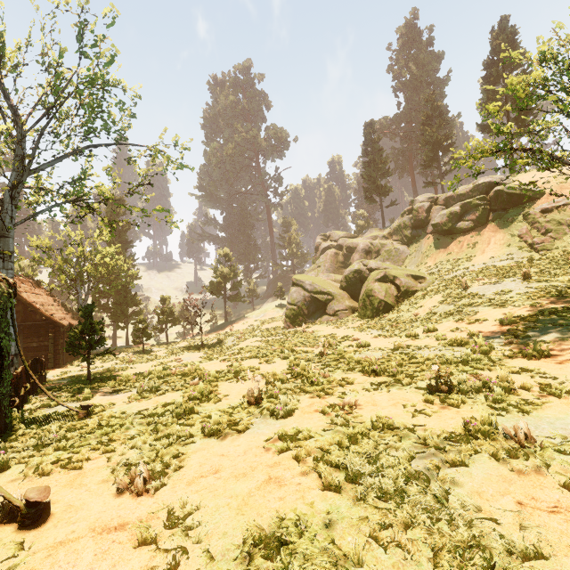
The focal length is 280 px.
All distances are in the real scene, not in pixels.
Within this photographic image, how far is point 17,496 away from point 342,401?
224 inches

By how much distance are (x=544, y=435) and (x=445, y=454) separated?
5.74ft

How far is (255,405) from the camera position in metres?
7.18

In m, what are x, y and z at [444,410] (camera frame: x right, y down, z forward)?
(3.16, 2.47, 5.63)

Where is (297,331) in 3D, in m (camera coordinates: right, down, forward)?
(0.97, 3.77, 23.00)

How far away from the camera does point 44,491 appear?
3.71m

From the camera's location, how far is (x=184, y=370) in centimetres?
1136

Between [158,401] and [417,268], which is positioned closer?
[158,401]

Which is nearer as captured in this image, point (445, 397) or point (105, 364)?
point (445, 397)

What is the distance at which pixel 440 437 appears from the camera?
4.52m

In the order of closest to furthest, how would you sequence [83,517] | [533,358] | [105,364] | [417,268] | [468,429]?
[83,517]
[468,429]
[533,358]
[105,364]
[417,268]

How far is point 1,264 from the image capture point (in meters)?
11.5

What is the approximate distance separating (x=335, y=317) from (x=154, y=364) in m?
14.7

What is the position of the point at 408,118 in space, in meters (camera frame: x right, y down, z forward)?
(23.53, -31.86, 54.38)

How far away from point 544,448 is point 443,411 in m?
1.69

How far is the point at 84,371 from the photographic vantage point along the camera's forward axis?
20.2m

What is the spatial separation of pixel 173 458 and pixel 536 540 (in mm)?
4739

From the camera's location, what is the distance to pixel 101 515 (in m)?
3.68

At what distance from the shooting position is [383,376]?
8328mm

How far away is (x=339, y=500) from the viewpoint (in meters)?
3.45

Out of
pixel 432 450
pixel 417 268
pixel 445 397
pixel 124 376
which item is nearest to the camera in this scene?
pixel 432 450

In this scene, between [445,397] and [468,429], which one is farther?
[445,397]

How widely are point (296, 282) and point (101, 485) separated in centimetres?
2357
